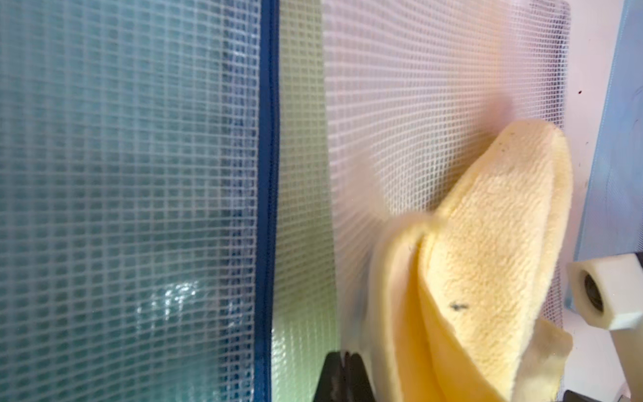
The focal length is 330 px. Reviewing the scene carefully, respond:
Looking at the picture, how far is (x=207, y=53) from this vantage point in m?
0.090

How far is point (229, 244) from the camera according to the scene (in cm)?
10.4

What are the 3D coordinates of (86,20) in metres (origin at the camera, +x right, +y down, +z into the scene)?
(-0.053, -0.038, 0.075)

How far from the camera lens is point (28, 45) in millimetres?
70

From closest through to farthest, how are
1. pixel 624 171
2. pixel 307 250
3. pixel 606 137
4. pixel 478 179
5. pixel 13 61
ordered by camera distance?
pixel 13 61 → pixel 307 250 → pixel 478 179 → pixel 606 137 → pixel 624 171

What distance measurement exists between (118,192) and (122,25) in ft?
0.123

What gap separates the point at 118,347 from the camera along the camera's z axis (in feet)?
0.296

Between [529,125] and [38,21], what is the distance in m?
0.183

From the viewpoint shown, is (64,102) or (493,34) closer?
(64,102)

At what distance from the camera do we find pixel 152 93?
8.4cm

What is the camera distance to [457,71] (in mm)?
148

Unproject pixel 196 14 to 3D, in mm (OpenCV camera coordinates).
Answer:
(-33, -47, 87)

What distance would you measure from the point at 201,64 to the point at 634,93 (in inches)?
19.16

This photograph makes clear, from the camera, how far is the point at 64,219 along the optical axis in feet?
0.257

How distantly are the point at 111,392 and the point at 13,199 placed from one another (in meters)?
0.052

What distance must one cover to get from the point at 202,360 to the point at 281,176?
0.192ft

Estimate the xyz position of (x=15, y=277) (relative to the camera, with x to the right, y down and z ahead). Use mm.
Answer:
(-66, 15, 75)

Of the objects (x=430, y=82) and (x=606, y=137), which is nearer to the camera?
(x=430, y=82)

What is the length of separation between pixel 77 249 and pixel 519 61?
22.9 centimetres

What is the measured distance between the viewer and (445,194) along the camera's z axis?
0.155 metres

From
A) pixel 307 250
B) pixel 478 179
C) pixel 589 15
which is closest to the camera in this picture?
pixel 307 250

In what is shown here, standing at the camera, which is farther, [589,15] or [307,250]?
[589,15]

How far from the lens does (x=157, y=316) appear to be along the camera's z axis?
0.311 ft
